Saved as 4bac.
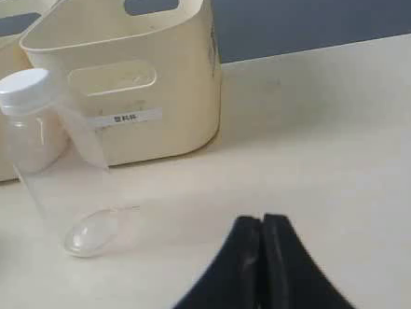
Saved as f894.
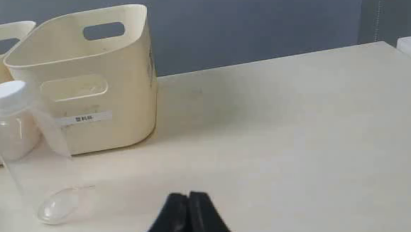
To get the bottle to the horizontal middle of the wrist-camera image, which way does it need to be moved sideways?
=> right
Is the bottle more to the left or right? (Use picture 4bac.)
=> left
